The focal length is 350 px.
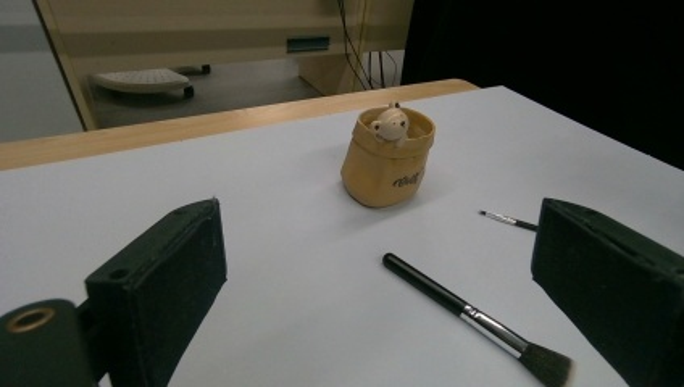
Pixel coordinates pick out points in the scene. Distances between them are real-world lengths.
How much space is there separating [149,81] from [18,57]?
667mm

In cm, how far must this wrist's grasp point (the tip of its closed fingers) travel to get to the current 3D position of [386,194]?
22.3

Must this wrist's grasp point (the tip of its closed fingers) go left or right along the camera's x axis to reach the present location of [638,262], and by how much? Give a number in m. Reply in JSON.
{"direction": "right", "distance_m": 0.045}

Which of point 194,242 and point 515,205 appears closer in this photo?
point 194,242

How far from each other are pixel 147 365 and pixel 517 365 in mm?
247

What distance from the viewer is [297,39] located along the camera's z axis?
1.539m

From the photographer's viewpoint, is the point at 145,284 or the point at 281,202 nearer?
the point at 145,284

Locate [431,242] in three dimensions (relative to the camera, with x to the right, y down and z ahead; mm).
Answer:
(81, 45, 321)

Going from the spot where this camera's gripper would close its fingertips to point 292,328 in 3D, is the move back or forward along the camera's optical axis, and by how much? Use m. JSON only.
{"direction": "forward", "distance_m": 0.126}

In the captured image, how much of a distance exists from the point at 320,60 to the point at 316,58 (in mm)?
28

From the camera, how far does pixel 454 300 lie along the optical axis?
10.26 inches

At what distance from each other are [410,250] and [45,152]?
41.4 cm

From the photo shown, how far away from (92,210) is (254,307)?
0.179 m

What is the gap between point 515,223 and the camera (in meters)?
0.355

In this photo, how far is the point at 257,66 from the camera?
2.303 meters

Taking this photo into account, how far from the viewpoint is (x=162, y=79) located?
1720mm

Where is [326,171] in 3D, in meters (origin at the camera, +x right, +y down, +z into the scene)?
(-0.018, -0.025, 0.392)

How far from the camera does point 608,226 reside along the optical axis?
75 millimetres

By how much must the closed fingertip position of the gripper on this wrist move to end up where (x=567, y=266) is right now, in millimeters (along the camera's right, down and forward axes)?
(43, 10, -32)

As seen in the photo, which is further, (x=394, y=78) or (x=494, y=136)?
(x=394, y=78)

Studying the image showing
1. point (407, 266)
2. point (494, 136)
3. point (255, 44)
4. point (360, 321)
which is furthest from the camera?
point (255, 44)

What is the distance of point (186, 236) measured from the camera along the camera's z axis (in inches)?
2.97

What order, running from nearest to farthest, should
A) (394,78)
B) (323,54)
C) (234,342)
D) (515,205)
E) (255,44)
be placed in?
1. (234,342)
2. (515,205)
3. (255,44)
4. (323,54)
5. (394,78)

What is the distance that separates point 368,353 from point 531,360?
0.108 metres

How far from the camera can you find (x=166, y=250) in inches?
2.71

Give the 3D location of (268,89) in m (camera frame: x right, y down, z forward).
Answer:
(-0.433, -0.611, 2.047)

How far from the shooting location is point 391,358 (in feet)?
0.756
